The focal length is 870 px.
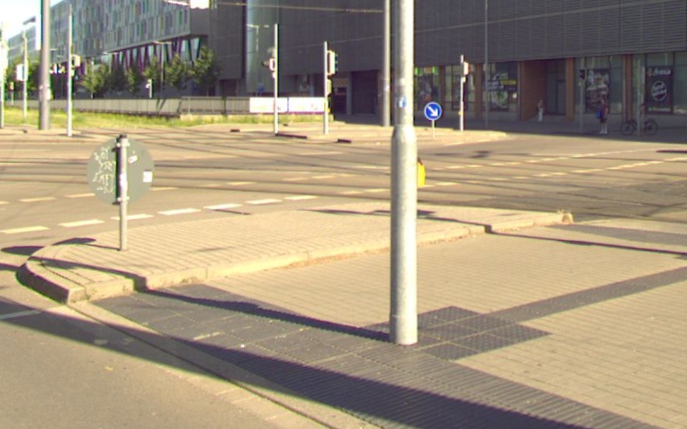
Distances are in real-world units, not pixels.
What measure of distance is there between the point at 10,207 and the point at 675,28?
153ft

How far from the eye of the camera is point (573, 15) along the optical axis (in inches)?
2287

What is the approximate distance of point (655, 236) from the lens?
879 centimetres

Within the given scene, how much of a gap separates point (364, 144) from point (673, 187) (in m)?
15.8

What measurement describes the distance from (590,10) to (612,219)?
49561mm

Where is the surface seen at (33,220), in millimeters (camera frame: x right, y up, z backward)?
(-3823, -46, -11021)

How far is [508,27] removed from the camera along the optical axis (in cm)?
6438

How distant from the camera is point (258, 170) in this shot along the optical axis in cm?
1851

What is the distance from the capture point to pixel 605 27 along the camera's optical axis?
55522mm

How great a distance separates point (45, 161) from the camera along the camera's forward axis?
2153 centimetres

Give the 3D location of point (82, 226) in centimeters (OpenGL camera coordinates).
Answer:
(-307, -12, -1051)

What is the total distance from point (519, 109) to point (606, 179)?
49058 millimetres

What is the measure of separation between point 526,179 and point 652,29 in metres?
40.7

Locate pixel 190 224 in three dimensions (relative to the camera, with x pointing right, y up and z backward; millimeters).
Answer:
(-1641, -86, -9570)

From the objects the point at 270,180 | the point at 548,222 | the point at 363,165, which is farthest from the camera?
the point at 363,165

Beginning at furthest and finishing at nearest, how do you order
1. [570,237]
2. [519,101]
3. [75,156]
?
[519,101], [75,156], [570,237]

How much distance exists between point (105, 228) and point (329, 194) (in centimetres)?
415

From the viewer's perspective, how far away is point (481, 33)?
220ft

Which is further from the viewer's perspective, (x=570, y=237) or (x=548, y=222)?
(x=548, y=222)

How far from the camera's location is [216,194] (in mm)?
13374

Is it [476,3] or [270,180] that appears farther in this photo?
[476,3]

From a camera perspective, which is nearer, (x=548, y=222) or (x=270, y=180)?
(x=548, y=222)

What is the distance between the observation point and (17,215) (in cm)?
1120
